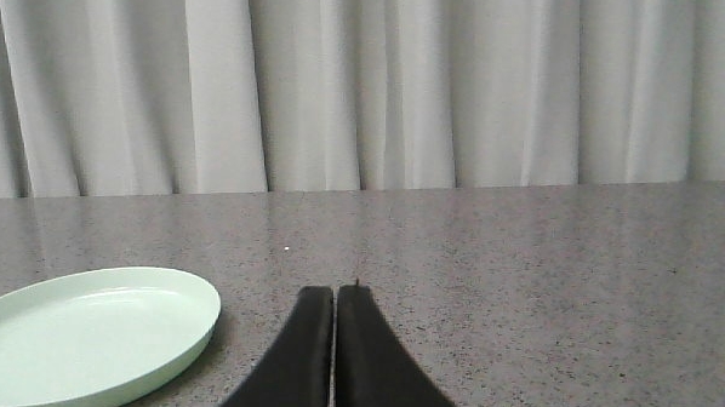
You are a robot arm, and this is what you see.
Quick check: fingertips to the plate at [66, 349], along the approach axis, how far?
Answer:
22.8 centimeters
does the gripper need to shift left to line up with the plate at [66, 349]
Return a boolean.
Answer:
True
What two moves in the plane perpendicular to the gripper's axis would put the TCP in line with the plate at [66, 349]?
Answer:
17.4 centimeters left / 17.8 centimeters down
